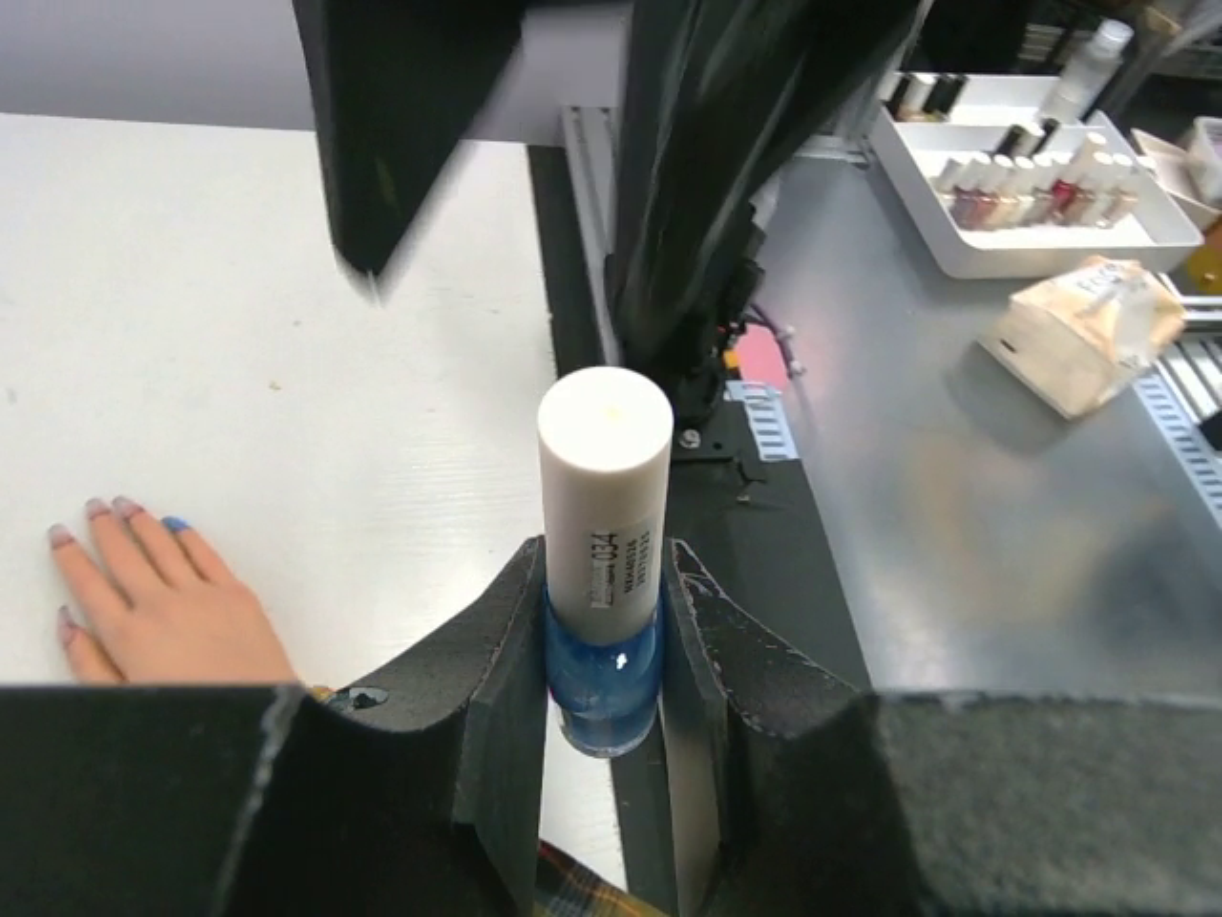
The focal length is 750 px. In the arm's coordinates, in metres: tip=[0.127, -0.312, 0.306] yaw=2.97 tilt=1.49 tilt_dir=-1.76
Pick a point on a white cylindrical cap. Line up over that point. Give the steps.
White cylindrical cap: pixel (604, 419)
Where the gripper would land: (513, 817)
Offset right in the image ≈ -0.012 m, ignoring height (the point only appears right of the landing spot because of the viewpoint)
Offset up in the image ≈ -0.021 m, ignoring height (the point only appears above the landing spot because of the viewpoint)
Image right, in the arm's axes = (cos(yaw), sin(yaw)) = (cos(2.97), sin(2.97)) = (-0.985, 0.171)
Image up, in the arm's axes = (-sin(yaw), cos(yaw)) = (-0.171, -0.985)
Move = offset right × image right + offset up × image up = -0.012 × (-0.985, 0.171) + (-0.021) × (-0.171, -0.985) = (0.015, 0.019) m
Target = tip + move = (0.127, -0.312) + (0.015, 0.019) = (0.142, -0.293) m
Distance to move = √(0.015² + 0.019²) = 0.024 m
Lined up already (within 0.02 m)? 0.024 ≥ 0.02, so no
